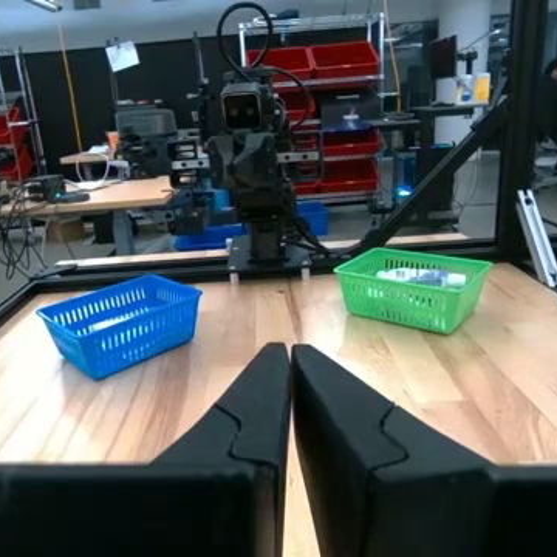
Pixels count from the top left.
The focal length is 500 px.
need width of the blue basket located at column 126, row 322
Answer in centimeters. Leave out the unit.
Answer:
15.2
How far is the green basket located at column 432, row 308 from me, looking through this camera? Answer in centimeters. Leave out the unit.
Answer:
53.4
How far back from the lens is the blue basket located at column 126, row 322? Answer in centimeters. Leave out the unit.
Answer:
50.5
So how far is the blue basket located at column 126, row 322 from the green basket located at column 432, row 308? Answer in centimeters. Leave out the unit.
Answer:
32.1
